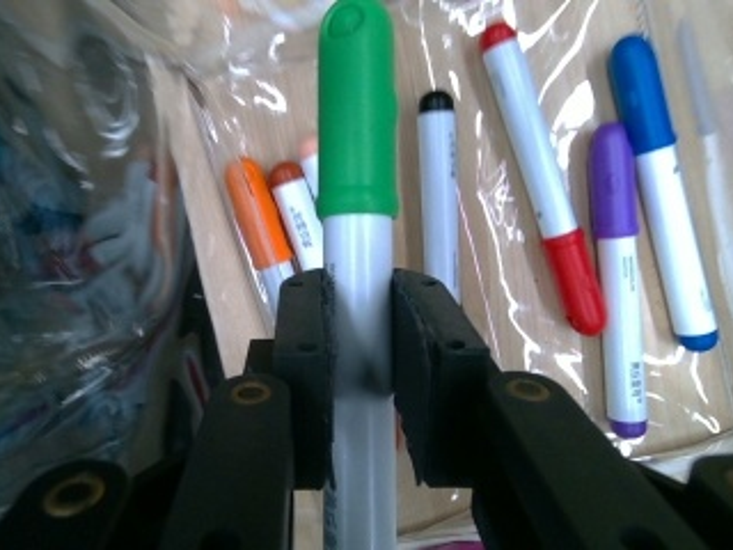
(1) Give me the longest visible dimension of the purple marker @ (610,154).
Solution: 0.134m
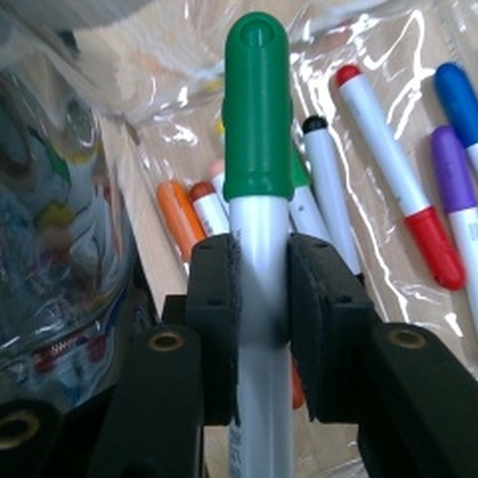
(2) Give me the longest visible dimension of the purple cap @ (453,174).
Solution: 0.045m
